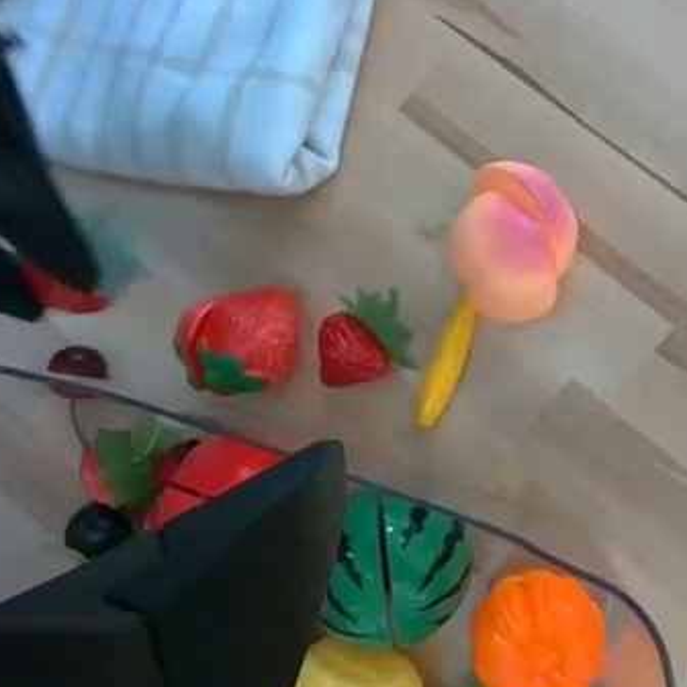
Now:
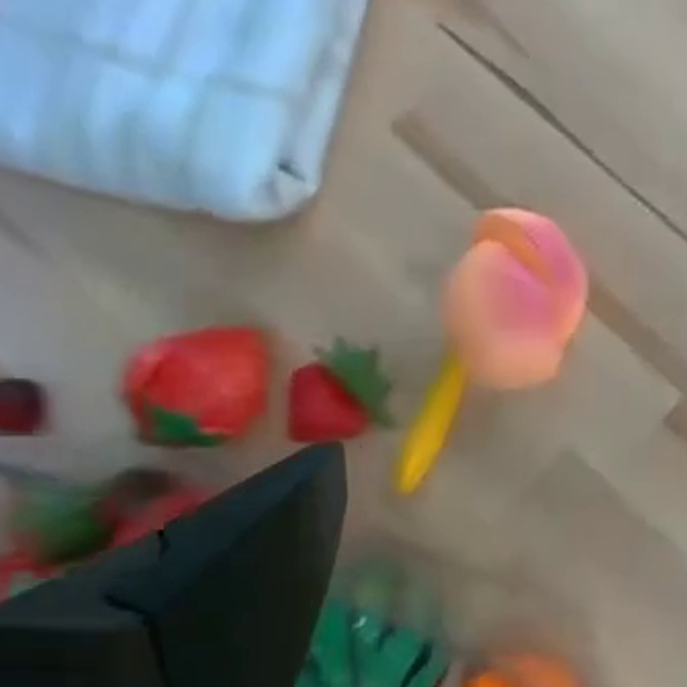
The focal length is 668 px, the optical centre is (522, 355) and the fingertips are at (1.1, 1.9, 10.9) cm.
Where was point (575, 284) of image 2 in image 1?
[566, 224]
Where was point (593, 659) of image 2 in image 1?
[603, 573]
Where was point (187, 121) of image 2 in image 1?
[223, 113]
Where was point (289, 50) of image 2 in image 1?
[308, 43]
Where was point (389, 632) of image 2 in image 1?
[414, 533]
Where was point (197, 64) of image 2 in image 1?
[231, 62]
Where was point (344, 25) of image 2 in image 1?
[355, 20]
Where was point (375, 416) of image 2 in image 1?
[396, 358]
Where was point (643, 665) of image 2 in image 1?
[650, 575]
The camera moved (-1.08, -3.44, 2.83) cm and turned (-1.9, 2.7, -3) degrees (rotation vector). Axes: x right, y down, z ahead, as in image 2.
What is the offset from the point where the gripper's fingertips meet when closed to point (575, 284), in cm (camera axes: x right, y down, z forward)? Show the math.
Match in image 1: (566, 224)
Lens distortion: small
Without the rotation = (566, 224) rotated by (1.9, -2.7, 3) degrees = (542, 203)
Parallax in y = 203 - 284 = -81 px
Pixels from centre = 203 - 355 = -152 px
Depth = (focal length × move down - pixels from centre × move ahead) / parallax = (668 × (-3.44) - (-152) × 2.83) / (-81) = (-2297.92 - (-430.16)) / (-81) = -1867.76 / (-81) = 23.1 cm
Right of the camera = (x - centre x) × depth / focal length = (575 - 522) × 23.1 / 668 = 1.8 cm
Down from the camera = (y - centre y) × depth / focal length = (284 - 355) × 23.1 / 668 = -2.5 cm
From the fingertips = (right, down, depth) - fingertips = (1.8, -2.5, 23.1) - (1.1, 1.9, 10.9) = (0.7, -4.4, 12.2) cm
Would closing now pinch that exact spot? no
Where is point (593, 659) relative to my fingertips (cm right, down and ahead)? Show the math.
Match in image 1: (603, 573)
Lens distortion: small
Without the rotation = (603, 573) rotated by (1.9, -2.7, 3) degrees = (560, 551)
Parallax in y = 551 - 659 = -108 px
Pixels from centre = 551 - 355 = 196 px
Depth = (focal length × move down - pixels from centre × move ahead) / parallax = (668 × (-3.44) - 196 × 2.83) / (-108) = (-2297.92 - 554.68) / (-108) = -2852.6 / (-108) = 26.4 cm
Right of the camera = (x - centre x) × depth / focal length = (593 - 522) × 26.4 / 668 = 2.8 cm
Down from the camera = (y - centre y) × depth / focal length = (659 - 355) × 26.4 / 668 = 12.0 cm
From the fingertips = (right, down, depth) - fingertips = (2.8, 12.0, 26.4) - (1.1, 1.9, 10.9) = (1.7, 10.1, 15.5) cm
Would closing now pinch that exact spot? no
